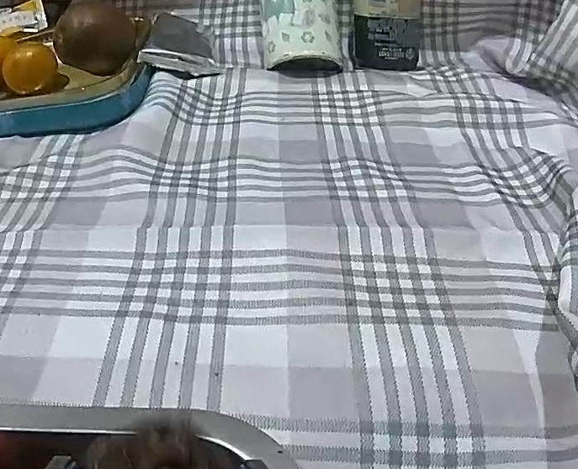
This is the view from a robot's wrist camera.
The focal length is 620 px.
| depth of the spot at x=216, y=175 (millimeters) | 359 |
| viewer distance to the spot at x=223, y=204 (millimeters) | 334 |
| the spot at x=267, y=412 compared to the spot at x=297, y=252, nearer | spot at x=267, y=412 |
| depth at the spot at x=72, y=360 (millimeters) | 238 |
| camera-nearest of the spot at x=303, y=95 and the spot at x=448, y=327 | spot at x=448, y=327 |
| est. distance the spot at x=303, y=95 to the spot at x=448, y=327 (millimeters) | 242 |
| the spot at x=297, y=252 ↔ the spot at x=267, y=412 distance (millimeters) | 94 |
